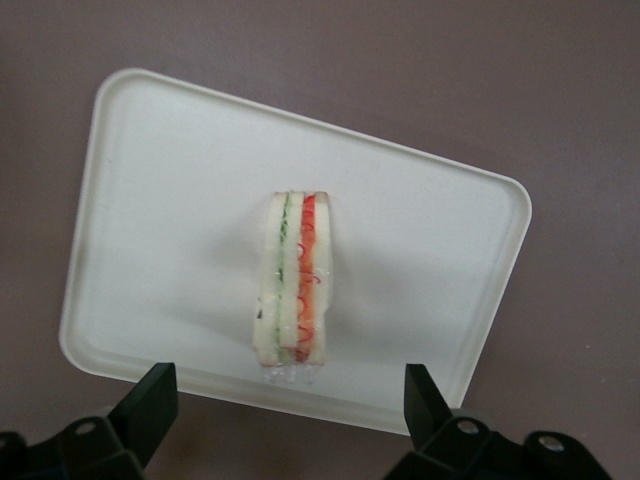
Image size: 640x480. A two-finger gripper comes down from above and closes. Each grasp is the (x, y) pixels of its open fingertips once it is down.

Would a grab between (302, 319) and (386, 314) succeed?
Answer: No

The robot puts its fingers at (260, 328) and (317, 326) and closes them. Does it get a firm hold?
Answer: No

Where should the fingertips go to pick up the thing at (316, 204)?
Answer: [[231, 309], [347, 321]]

